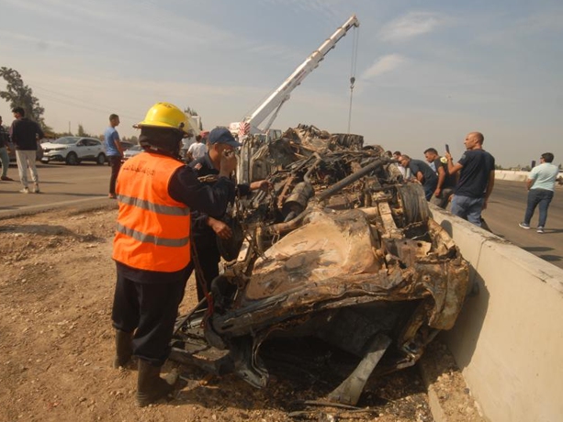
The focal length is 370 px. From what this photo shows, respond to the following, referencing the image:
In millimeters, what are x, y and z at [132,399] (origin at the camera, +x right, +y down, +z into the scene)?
(-933, 1181, 2282)

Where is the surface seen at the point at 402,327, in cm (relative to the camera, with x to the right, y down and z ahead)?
(80, 77, 249)

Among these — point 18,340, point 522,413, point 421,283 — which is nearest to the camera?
point 522,413

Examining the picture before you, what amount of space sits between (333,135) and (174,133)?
6.50m

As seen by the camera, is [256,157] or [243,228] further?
[256,157]

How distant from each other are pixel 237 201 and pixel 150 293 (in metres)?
1.40

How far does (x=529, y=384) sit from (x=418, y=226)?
1961 millimetres

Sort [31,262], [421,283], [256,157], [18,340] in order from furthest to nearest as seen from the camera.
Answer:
[256,157], [31,262], [18,340], [421,283]

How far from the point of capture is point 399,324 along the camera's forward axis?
2.54 m

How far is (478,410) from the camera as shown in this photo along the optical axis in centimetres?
212

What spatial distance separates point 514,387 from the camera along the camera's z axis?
186 cm

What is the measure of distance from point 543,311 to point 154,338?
205 centimetres

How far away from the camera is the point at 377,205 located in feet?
12.8

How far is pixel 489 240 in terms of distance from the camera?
2.65 metres

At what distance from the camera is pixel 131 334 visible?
2538 mm

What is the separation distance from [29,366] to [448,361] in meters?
2.87

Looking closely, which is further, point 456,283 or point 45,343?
point 45,343

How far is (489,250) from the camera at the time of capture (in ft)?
8.31

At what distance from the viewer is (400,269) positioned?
238 cm

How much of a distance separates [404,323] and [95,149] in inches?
817

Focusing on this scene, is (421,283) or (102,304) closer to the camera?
(421,283)

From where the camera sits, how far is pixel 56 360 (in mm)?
2584

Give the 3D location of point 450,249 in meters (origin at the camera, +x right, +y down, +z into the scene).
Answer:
(1.11, 0.26, 2.51)
